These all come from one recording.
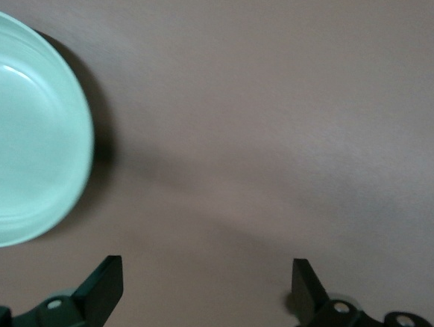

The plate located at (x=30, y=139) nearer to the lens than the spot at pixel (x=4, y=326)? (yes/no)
no

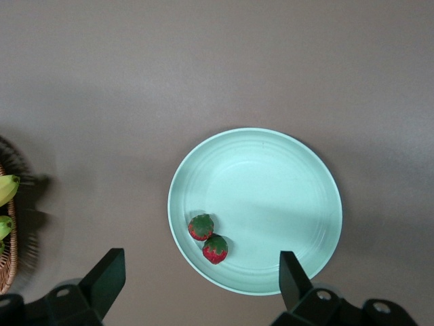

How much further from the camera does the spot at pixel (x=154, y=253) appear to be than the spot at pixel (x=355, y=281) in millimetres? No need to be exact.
55 millimetres

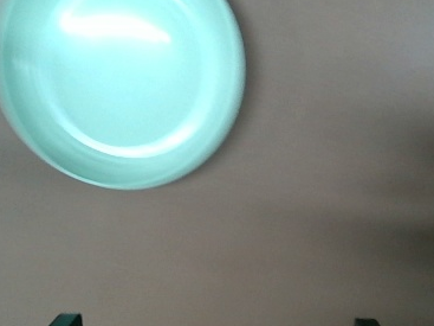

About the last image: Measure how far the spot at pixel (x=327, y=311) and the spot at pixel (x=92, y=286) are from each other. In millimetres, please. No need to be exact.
224 millimetres

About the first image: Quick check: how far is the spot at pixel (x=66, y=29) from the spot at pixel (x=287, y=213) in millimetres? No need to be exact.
258 millimetres

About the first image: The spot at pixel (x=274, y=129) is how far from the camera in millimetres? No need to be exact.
267 millimetres

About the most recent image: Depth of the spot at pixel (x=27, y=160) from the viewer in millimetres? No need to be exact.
423 millimetres

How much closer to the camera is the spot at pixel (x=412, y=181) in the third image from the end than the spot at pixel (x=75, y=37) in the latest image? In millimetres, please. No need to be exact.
112 millimetres

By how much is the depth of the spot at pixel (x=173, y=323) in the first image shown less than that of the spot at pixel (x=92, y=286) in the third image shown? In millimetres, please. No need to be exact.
142 millimetres

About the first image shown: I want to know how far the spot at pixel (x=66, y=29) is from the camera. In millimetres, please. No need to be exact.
251 millimetres

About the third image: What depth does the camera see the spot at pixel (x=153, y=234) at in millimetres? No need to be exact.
423 millimetres

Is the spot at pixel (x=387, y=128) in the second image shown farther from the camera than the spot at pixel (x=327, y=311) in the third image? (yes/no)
no

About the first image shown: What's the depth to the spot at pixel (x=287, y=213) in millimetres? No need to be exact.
281 millimetres

